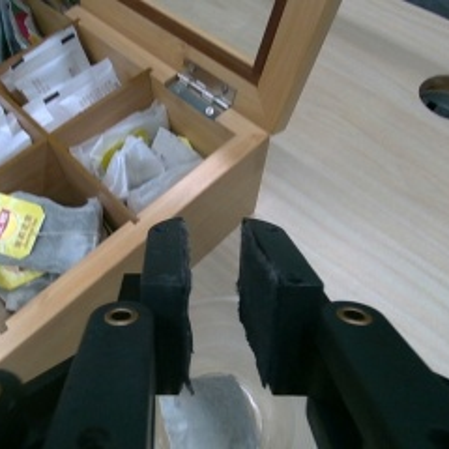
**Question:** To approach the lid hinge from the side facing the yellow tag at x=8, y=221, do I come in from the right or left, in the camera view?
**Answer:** Left

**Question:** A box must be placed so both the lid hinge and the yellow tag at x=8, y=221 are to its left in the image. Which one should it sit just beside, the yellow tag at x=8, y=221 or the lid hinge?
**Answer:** The lid hinge

